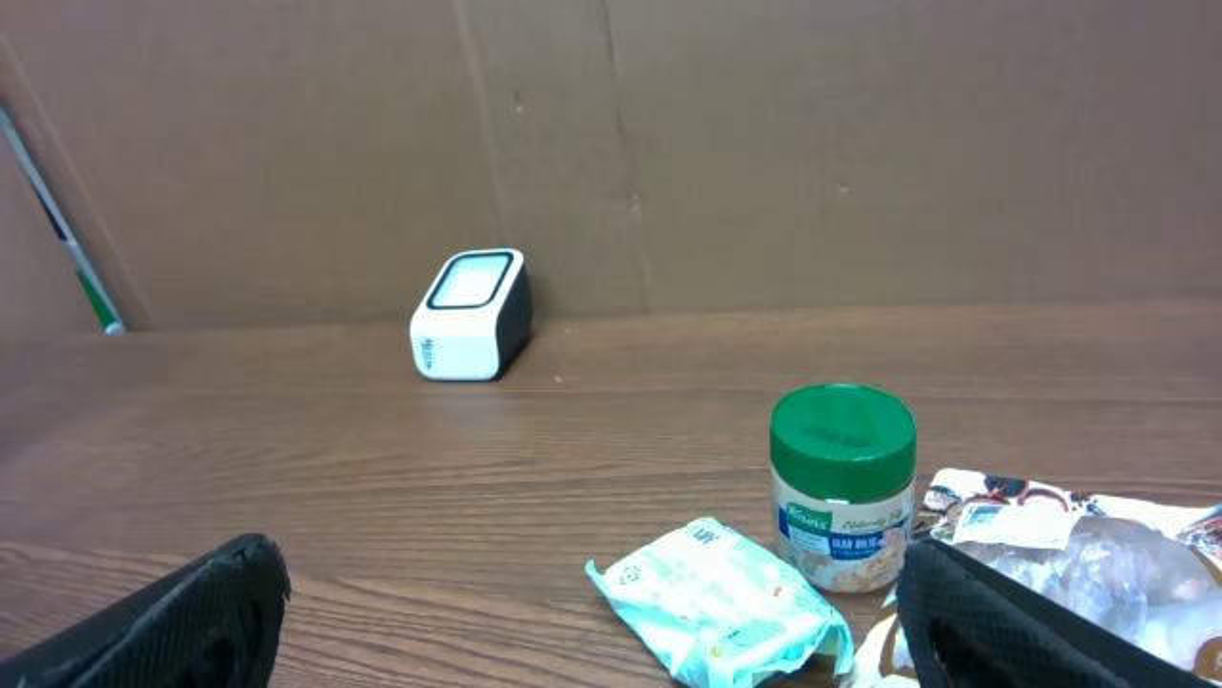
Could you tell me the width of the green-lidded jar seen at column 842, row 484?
6.3 cm wide.
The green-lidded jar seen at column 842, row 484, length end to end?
Approximately 10.1 cm.
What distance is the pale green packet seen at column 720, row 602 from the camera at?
I'd estimate 27.9 cm.
